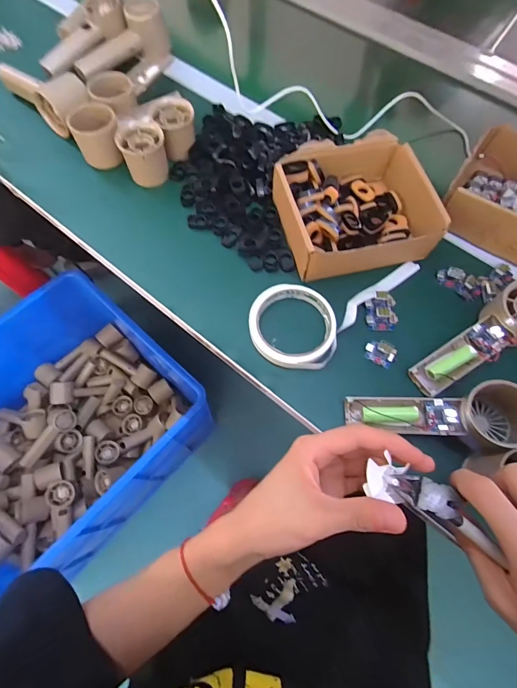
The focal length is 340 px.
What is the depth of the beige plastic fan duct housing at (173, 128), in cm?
46.0
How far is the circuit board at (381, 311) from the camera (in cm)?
39.1
